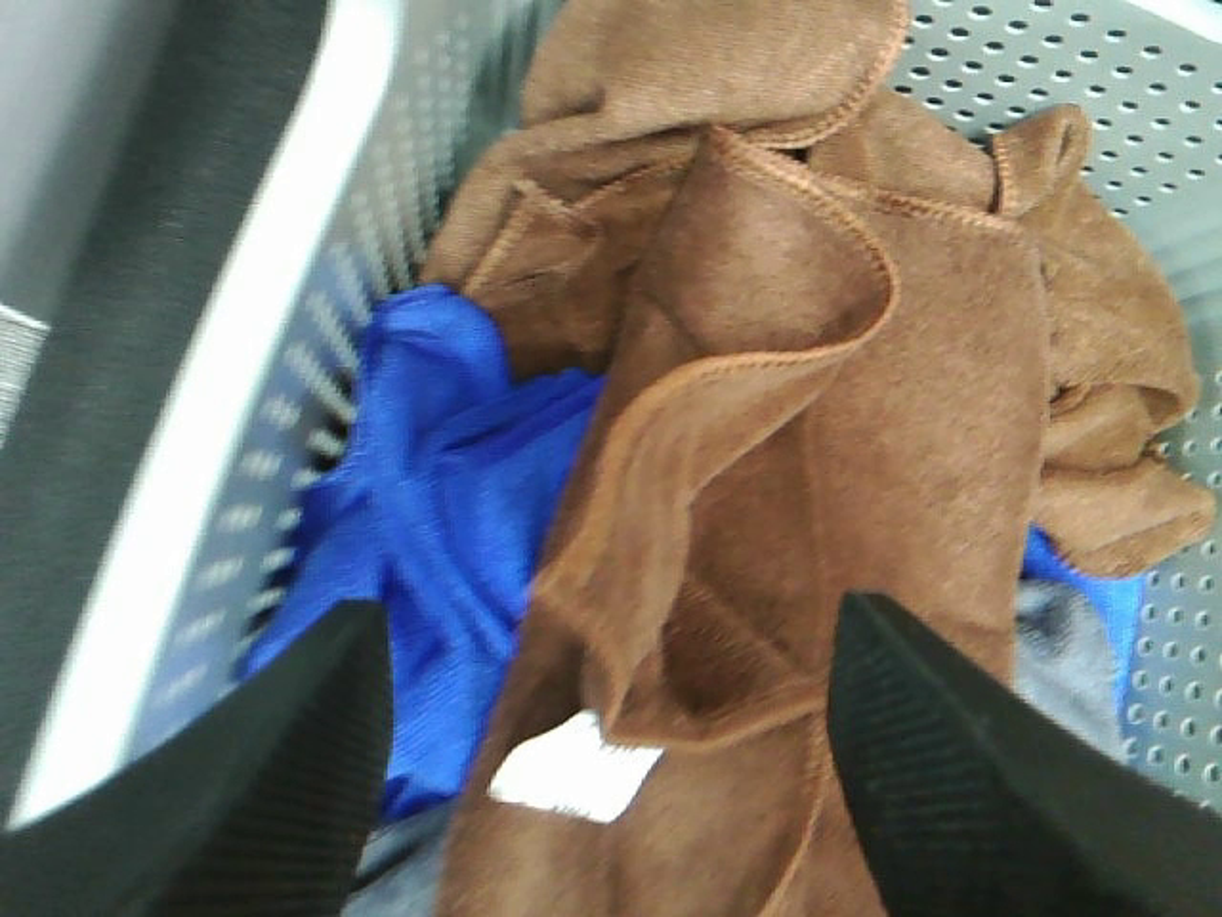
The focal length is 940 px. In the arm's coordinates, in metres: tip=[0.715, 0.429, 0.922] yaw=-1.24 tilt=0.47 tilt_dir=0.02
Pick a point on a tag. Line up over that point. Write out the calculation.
Tag: at (573, 776)
Where the gripper would land: (574, 631)
Gap right in the picture ~ 0.007 m
Gap up in the picture ~ -0.035 m
Picture right, in the arm's axes = (cos(yaw), sin(yaw)) = (cos(-1.24), sin(-1.24)) = (0.325, -0.946)
Picture up, in the arm's axes = (-sin(yaw), cos(yaw)) = (0.946, 0.325)
Move = gap right * picture right + gap up * picture up = 0.007 * (0.325, -0.946) + (-0.035) * (0.946, 0.325) = (-0.031, -0.018) m
New position = tip + move = (0.715, 0.429) + (-0.031, -0.018) = (0.684, 0.411) m
Distance to move = sqrt((-0.031)**2 + (-0.018)**2) = 0.036 m
Lined up before the move (within 0.02 m)? 0.036 >= 0.02, so no
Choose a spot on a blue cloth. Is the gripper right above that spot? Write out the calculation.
Blue cloth: at (440, 516)
Where the gripper would land: (574, 631)
Gap right in the picture ~ -0.022 m
Gap up in the picture ~ 0.017 m
Picture right, in the arm's axes = (cos(yaw), sin(yaw)) = (cos(-1.24), sin(-1.24)) = (0.325, -0.946)
Picture up, in the arm's axes = (-sin(yaw), cos(yaw)) = (0.946, 0.325)
Move = gap right * picture right + gap up * picture up = -0.022 * (0.325, -0.946) + 0.017 * (0.946, 0.325) = (0.009, 0.026) m
New position = tip + move = (0.715, 0.429) + (0.009, 0.026) = (0.724, 0.455) m
Distance to move = sqrt(0.009**2 + 0.026**2) = 0.028 m
Lined up (within 0.02 m)? 0.028 >= 0.02, so no
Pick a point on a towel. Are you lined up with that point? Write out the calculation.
Towel: at (802, 438)
Where the gripper would land: (574, 631)
Gap right in the picture ~ 0.074 m
Gap up in the picture ~ 0.038 m
Picture right, in the arm's axes = (cos(yaw), sin(yaw)) = (cos(-1.24), sin(-1.24)) = (0.325, -0.946)
Picture up, in the arm's axes = (-sin(yaw), cos(yaw)) = (0.946, 0.325)
Move = gap right * picture right + gap up * picture up = 0.074 * (0.325, -0.946) + 0.038 * (0.946, 0.325) = (0.060, -0.058) m
New position = tip + move = (0.715, 0.429) + (0.060, -0.058) = (0.775, 0.371) m
Distance to move = sqrt(0.060**2 + (-0.058)**2) = 0.083 m
Lined up (within 0.02 m)? 0.083 >= 0.02, so no
